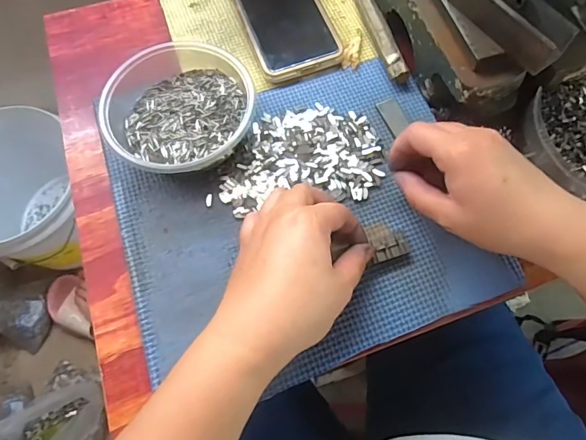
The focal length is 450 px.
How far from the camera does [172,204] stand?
367 millimetres

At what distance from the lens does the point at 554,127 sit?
36.0 cm

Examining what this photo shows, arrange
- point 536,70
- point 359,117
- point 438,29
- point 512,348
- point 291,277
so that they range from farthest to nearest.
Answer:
point 512,348 > point 359,117 > point 438,29 > point 536,70 > point 291,277

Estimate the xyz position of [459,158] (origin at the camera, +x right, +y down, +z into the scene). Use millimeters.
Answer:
(104, -39, 274)

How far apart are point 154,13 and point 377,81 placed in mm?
235

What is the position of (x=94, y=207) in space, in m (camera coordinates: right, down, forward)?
(-0.161, -0.011, 0.382)

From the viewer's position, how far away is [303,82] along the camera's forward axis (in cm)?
40.4

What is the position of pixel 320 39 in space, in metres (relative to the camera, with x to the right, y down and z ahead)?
(0.025, -0.167, 0.407)

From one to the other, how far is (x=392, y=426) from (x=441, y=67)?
1.131 feet

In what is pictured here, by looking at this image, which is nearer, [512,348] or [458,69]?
[458,69]

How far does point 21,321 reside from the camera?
36.80 inches

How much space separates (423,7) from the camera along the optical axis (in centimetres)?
34.1

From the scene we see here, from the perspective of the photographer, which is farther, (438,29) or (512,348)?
(512,348)

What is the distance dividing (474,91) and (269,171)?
0.550 ft

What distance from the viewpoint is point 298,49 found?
1.325 feet

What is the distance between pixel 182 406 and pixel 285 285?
0.076m

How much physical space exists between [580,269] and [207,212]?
0.264m

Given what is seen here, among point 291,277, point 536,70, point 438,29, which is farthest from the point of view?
point 438,29

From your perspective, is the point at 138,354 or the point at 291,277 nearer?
the point at 291,277

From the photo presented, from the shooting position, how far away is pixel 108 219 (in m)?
0.374

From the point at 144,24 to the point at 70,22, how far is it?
0.246 feet

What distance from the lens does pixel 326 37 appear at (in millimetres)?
407

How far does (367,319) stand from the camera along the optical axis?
332 millimetres
